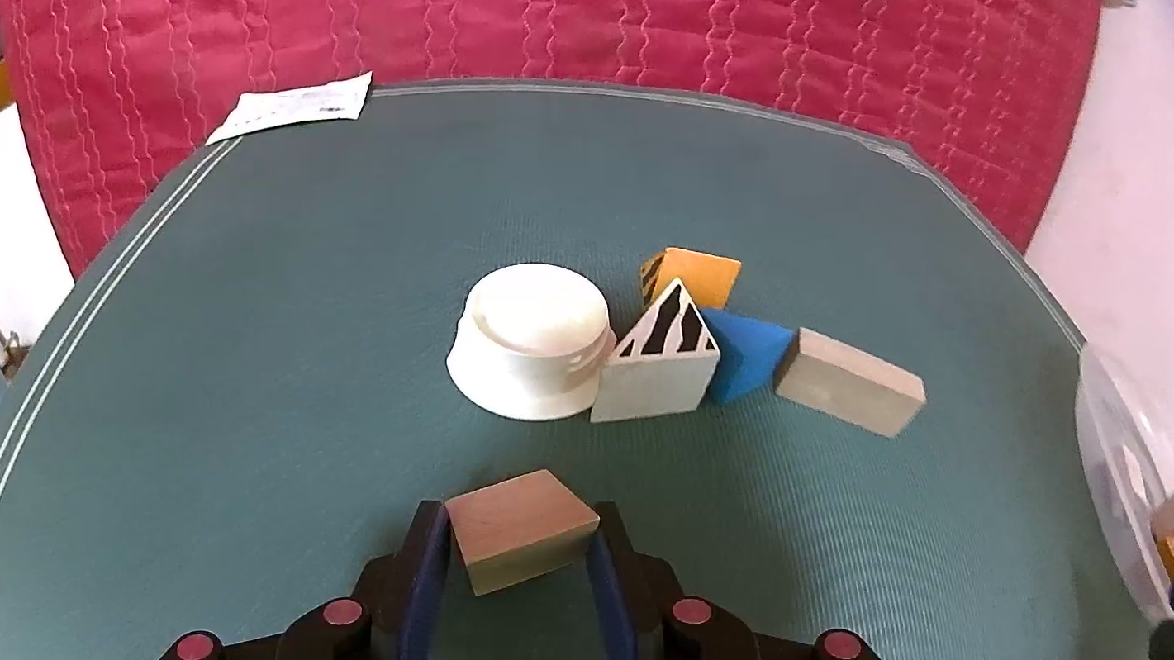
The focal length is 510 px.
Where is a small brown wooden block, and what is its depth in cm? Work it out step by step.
Position in the image: (525, 526)
Edges: (460, 549), (586, 505)
Size in pixels = √((586 - 460)² + (549 - 505)²) = 133 px
Actual size ≈ 3.0 cm
Depth = focal length · actual size / size in pixels = 510 · 3.0 / 133 = 11.5 cm
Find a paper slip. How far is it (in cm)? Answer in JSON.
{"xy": [337, 97], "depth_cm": 39.3}
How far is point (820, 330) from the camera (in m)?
0.21
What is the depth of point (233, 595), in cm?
12.7
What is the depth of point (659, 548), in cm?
14.4
